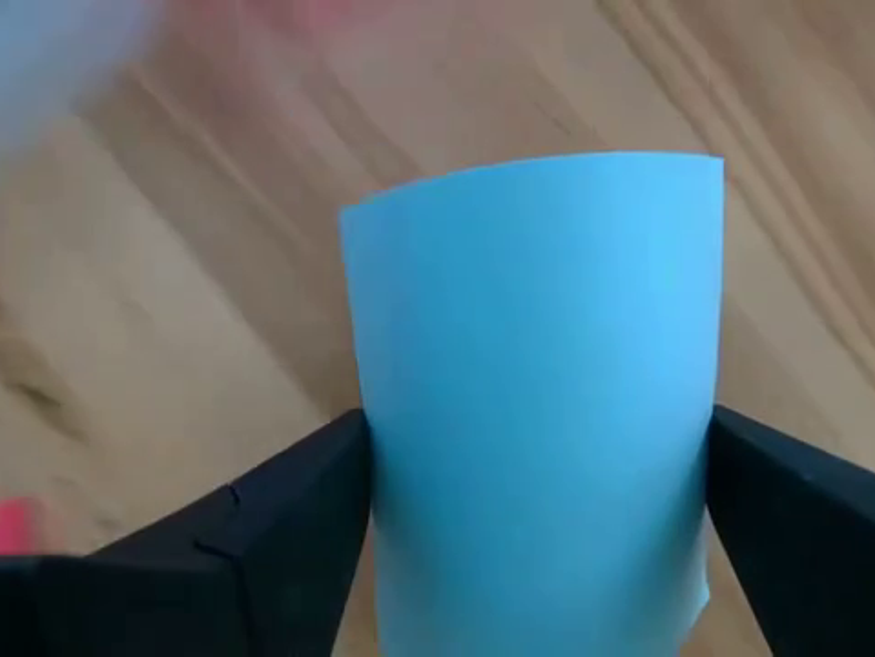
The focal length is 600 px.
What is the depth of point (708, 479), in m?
0.100
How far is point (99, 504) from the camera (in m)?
0.144
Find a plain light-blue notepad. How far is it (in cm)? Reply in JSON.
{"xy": [535, 267], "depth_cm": 7.6}
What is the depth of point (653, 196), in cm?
7.8
